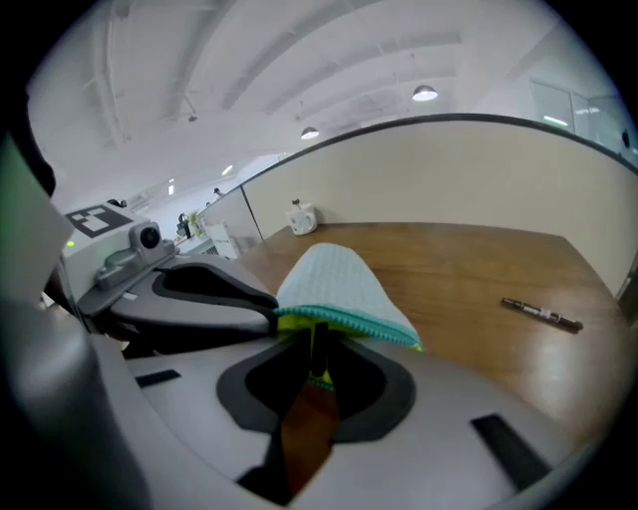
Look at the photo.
Prompt: From the camera, how far is point [199, 257]?
Options: 11.0 centimetres | 5.3 centimetres
Response: 11.0 centimetres

Prompt: What is the distance between the camera and point [215, 140]?
Options: 134.2 centimetres | 275.2 centimetres
Response: 275.2 centimetres

Prompt: I want to know how far point [266, 203] is from point [194, 213].
Options: 456.3 centimetres | 219.9 centimetres | 316.8 centimetres | 152.6 centimetres
Response: 152.6 centimetres

Prompt: Say the depth of point [266, 203].
Options: 68.4 centimetres | 147.6 centimetres
Response: 68.4 centimetres

